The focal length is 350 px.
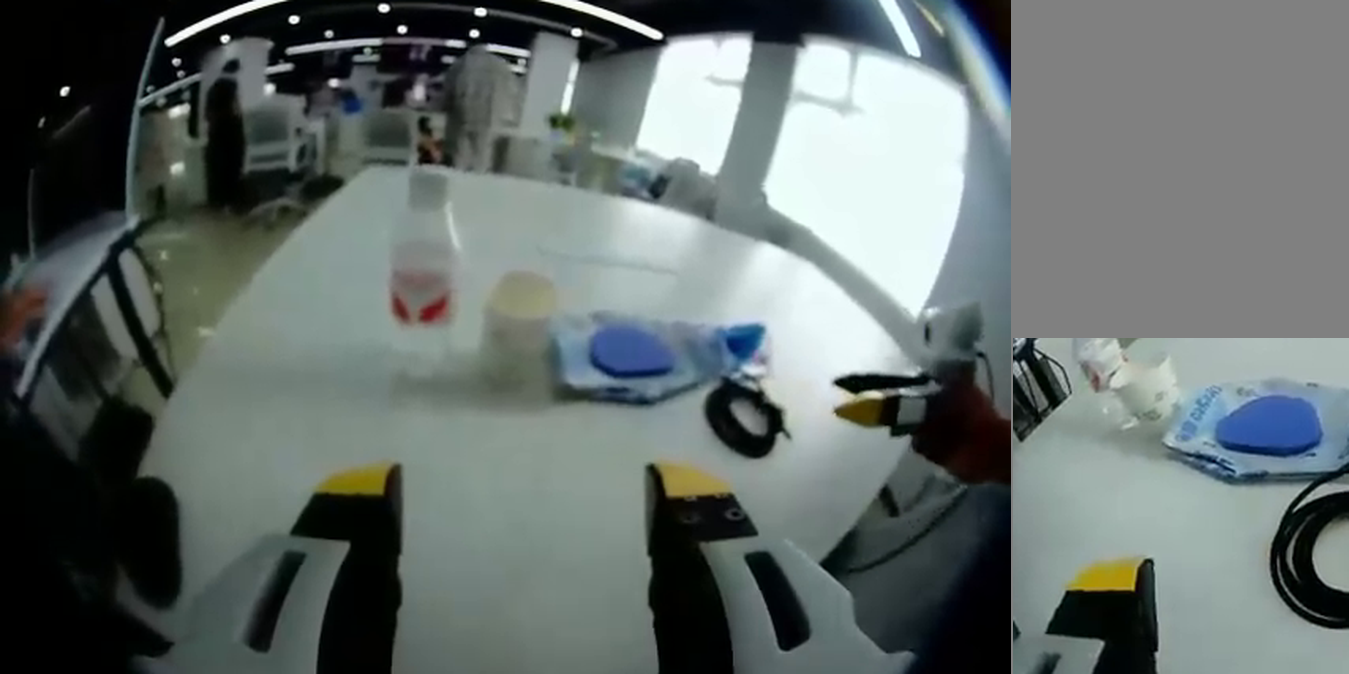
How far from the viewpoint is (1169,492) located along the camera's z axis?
13.43 inches

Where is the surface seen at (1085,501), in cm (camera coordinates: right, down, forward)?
(-11.0, 0.0, 39.8)

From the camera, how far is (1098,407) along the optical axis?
56.3cm

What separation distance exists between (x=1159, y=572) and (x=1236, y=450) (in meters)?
0.135

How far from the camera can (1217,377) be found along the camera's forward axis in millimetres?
453

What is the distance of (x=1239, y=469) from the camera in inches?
12.17

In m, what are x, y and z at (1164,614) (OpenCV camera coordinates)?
(-0.018, 0.080, 0.257)

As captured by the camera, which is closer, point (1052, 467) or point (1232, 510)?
point (1232, 510)

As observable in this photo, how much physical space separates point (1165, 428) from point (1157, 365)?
0.071m

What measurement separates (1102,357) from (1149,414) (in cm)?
10.7

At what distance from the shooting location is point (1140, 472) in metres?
0.383

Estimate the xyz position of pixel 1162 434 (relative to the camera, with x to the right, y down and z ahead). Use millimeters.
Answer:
(-21, -78, 391)

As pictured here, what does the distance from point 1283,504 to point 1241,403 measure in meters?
0.145

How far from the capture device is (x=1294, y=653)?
193 millimetres

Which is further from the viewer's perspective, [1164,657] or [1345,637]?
[1164,657]

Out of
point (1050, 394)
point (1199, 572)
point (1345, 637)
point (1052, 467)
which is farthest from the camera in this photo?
point (1050, 394)

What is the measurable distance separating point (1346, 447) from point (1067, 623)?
0.242m

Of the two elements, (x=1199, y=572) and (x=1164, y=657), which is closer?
(x=1164, y=657)

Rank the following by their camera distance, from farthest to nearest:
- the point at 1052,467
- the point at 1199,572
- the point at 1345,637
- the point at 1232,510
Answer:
the point at 1052,467, the point at 1232,510, the point at 1199,572, the point at 1345,637

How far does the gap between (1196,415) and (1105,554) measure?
17.4 centimetres

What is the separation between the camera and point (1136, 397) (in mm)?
367

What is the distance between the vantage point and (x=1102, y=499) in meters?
0.384

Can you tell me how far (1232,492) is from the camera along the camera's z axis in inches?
11.85
